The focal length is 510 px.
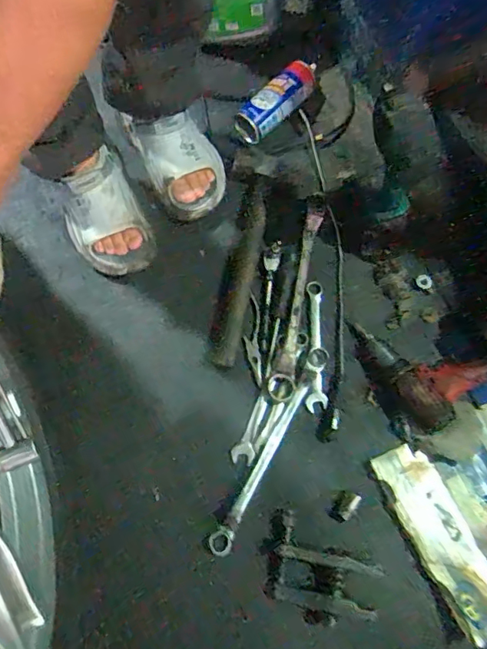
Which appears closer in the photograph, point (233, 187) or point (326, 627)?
point (326, 627)

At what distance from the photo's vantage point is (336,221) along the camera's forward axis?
894 mm

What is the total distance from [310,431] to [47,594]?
16.31 inches

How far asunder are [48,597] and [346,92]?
922 millimetres

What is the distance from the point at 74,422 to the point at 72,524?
0.475 feet

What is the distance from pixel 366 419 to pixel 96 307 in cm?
48.4

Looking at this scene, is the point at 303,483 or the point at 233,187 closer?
the point at 303,483

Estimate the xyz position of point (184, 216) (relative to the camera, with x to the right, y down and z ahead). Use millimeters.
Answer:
(-105, -194, 898)

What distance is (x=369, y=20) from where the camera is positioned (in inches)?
33.43

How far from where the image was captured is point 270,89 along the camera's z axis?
0.903 meters

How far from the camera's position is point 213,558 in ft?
2.417

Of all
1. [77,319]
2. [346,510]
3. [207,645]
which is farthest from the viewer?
[77,319]

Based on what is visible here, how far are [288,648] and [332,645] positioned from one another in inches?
2.33

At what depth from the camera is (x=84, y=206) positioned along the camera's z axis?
0.813 meters

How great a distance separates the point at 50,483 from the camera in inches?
28.26

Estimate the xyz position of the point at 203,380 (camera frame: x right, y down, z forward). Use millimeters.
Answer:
(-66, 92, 832)

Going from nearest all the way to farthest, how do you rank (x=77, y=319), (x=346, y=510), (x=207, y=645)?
(x=207, y=645)
(x=346, y=510)
(x=77, y=319)

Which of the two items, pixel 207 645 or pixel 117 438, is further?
pixel 117 438

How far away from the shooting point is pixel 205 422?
0.810m

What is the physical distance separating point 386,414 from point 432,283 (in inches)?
9.27

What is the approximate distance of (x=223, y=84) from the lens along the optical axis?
93.7 centimetres

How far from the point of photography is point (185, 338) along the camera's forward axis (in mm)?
855

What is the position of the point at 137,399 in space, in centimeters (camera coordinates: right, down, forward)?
(-17.1, 12.1, 82.1)
